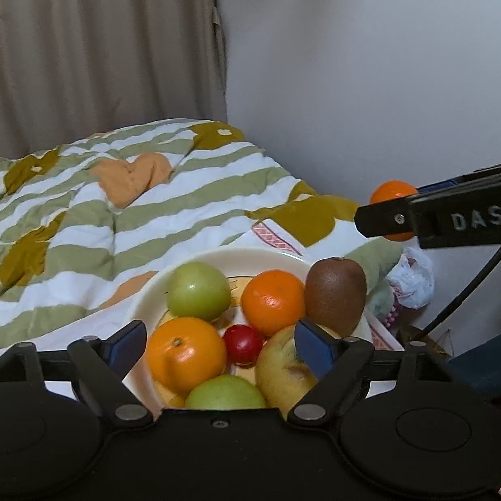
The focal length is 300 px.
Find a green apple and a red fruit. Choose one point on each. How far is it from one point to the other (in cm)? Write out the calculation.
Green apple: at (198, 289), depth: about 23.7 cm
Red fruit: at (244, 342), depth: about 22.3 cm
Offset in the image plane: about 5.3 cm
Depth offset = 23.7 - 22.3 = 1.4 cm
Total distance = sqrt(offset in the image plane^2 + depth offset^2) = sqrt(5.3^2 + 1.4^2) = 5.5 cm
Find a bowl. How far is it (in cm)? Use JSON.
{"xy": [237, 261], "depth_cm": 29.5}
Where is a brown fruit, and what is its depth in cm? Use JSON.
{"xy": [336, 282], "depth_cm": 21.6}
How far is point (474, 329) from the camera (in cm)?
54.8
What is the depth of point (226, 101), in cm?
120.1
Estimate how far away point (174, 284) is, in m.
0.24
